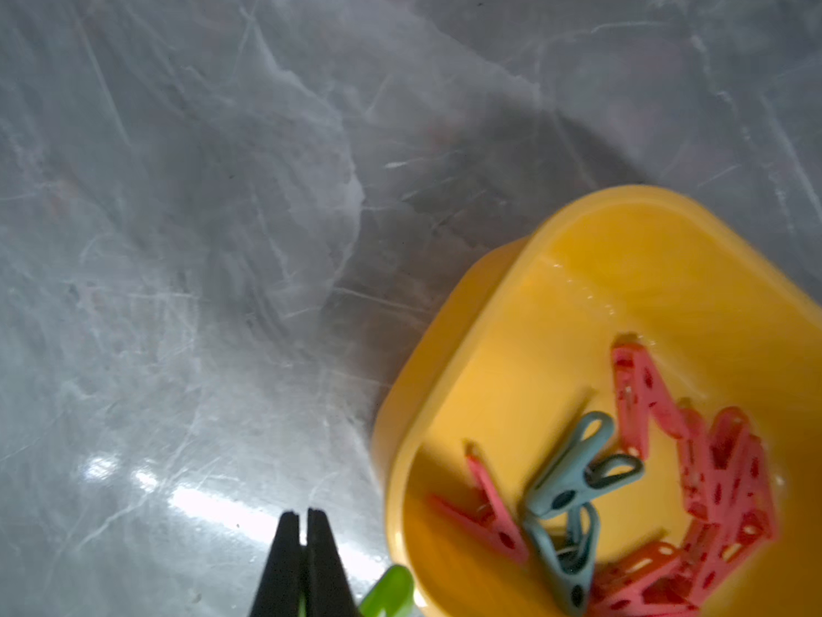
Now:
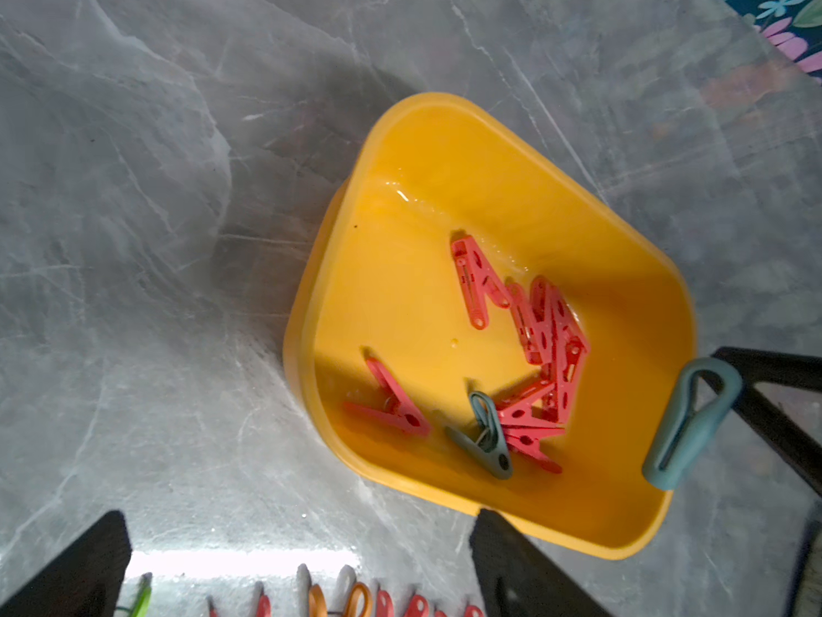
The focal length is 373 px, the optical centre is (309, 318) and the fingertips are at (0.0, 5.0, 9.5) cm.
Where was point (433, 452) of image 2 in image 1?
[512, 572]
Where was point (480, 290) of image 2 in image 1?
[643, 414]
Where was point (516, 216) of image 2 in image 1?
[720, 331]
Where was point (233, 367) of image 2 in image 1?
[320, 425]
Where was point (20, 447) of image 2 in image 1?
[121, 449]
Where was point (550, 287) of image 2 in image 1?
[748, 435]
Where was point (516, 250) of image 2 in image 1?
[706, 370]
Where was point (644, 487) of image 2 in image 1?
out of view
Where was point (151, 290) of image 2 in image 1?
[256, 332]
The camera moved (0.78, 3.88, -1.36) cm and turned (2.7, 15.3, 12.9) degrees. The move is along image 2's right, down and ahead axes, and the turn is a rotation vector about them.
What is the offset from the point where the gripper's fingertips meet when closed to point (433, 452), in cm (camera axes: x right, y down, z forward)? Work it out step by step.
Match in image 1: (512, 572)
Lens distortion: small
Without the rotation = (512, 572) rotated by (-2.7, -15.3, -12.9) degrees = (448, 530)
Shift in y = 530 - 452 = 78 px
Pixels from centre = 530 - 318 = 212 px
Depth = (focal length × move down - pixels from centre × move ahead) / shift = (373 × 3.88 - 212 × (-1.36)) / 78 = (1447.24 - (-288.32)) / 78 = 1735.56 / 78 = 22.3 cm
Right of the camera ≈ 7.5 cm
Down from the camera ≈ 7.5 cm
From the fingertips = (right, down, depth) - fingertips = (7.5, 7.5, 22.3) - (0.0, 5.0, 9.5) = (7.5, 2.5, 12.8) cm
Between the fingers? no
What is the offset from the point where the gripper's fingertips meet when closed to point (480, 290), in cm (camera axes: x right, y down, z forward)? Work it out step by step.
Match in image 1: (643, 414)
Lens distortion: small, but non-square pixels can throw off triangulation
Estimated depth ≈ 23.6 cm
Right of the camera = (x - centre x) × depth / focal length = (480 - 309) × 23.6 / 373 = 10.8 cm
Down from the camera = (y - centre y) × depth / focal length = (290 - 318) × 23.6 / 373 = -1.8 cm
From the fingertips = (right, down, depth) - fingertips = (10.8, -1.8, 23.6) - (0.0, 5.0, 9.5) = (10.8, -6.8, 14.1) cm
Between the fingers? no
